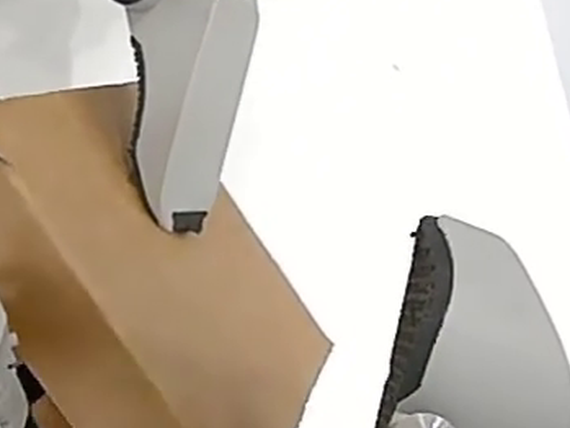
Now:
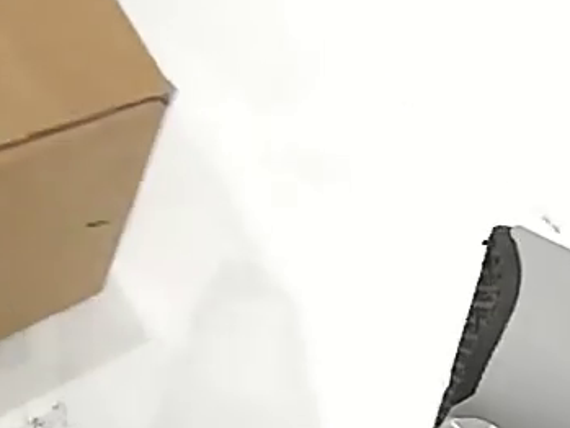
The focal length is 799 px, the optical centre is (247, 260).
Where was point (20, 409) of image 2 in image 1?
out of view
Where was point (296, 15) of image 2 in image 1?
[318, 224]
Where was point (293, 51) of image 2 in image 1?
[309, 256]
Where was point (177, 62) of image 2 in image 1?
hidden
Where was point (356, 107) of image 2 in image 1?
[343, 315]
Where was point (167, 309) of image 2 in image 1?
out of view
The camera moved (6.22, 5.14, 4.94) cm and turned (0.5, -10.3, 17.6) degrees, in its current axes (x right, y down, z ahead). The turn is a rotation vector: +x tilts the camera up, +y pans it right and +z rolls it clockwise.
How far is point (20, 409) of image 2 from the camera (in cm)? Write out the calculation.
In image 1: out of view, so can't triangulate
Depth ~ 18.1 cm
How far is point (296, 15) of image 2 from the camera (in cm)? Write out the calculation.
In image 1: (318, 224)
Lens distortion: small
Without the rotation = (318, 224) rotated by (-0.5, 10.3, -17.6) degrees = (451, 187)
Disparity in y = 187 - 15 = 172 px
Pixels from centre = 187 - 260 = -73 px
Depth = (focal length * move down - pixels from centre * move ahead) / disparity = (799 * 5.14 - (-73) * 4.94) / 172 = (4106.86 - (-360.62)) / 172 = 4467.48 / 172 = 26.0 cm
